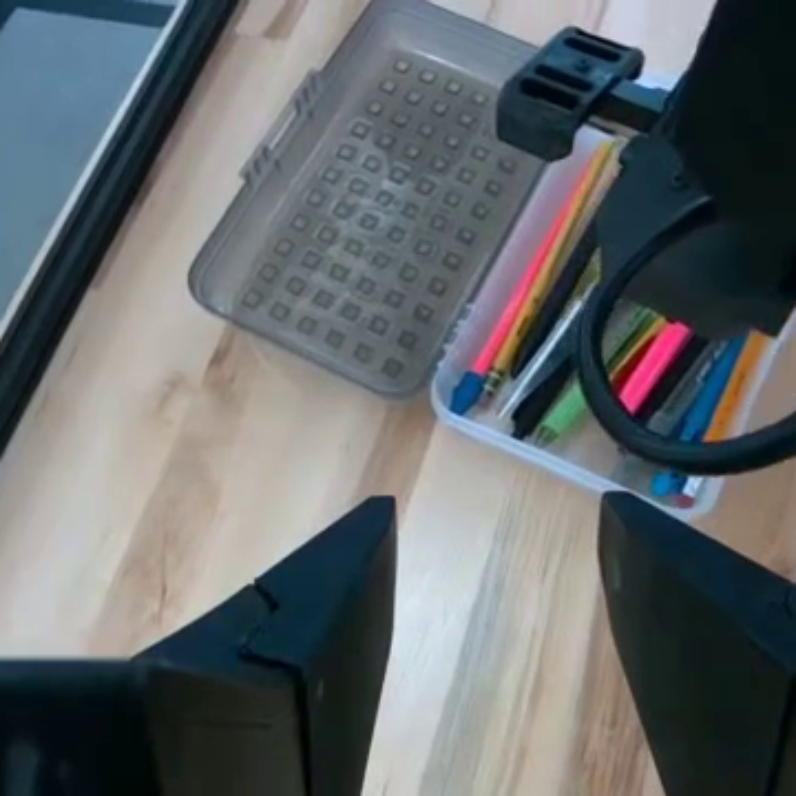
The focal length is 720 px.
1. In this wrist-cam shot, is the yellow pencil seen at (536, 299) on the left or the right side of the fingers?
right
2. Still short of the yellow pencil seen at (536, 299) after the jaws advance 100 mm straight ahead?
yep
